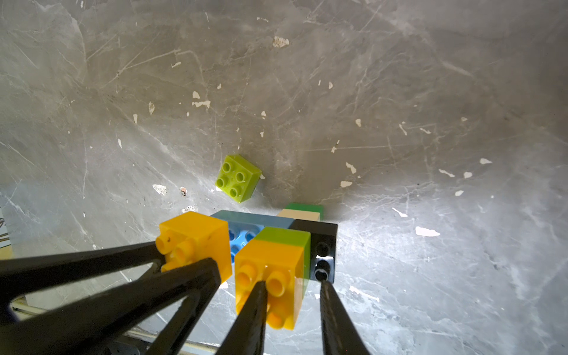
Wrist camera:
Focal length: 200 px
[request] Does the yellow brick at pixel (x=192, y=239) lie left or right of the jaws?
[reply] left
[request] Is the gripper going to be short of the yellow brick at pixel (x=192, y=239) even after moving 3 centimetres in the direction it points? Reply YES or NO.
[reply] NO
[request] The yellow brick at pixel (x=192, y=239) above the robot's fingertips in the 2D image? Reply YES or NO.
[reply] YES
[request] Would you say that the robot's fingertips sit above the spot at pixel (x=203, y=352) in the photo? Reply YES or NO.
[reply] YES
